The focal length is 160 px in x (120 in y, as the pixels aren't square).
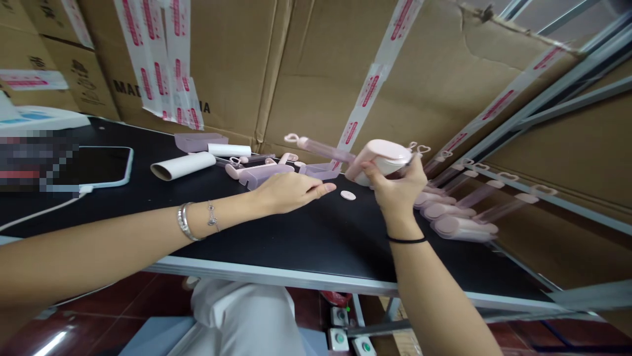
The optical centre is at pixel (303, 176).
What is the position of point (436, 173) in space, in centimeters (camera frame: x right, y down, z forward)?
(43.1, -1.4, 50.5)

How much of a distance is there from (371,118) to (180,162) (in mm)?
466

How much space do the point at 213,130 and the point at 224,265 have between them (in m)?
0.45

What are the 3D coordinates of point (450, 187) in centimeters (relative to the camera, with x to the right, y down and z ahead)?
(41.6, 3.8, 44.1)

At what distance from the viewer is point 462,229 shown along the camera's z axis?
324 mm

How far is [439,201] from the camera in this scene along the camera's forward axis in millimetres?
431

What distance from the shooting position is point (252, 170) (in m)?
0.30

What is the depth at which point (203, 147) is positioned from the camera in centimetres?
37.6

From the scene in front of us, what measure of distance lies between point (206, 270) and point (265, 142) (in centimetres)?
41.0

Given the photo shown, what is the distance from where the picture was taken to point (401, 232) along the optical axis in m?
0.21

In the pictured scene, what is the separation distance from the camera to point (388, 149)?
0.644 ft

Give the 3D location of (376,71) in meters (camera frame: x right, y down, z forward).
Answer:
(0.166, -0.313, 0.352)

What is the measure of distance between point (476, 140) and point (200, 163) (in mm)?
736

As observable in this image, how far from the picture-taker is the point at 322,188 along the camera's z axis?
21.6cm

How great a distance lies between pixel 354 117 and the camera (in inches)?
16.72

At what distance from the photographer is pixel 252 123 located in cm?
43.7

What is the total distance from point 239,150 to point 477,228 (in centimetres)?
58.1
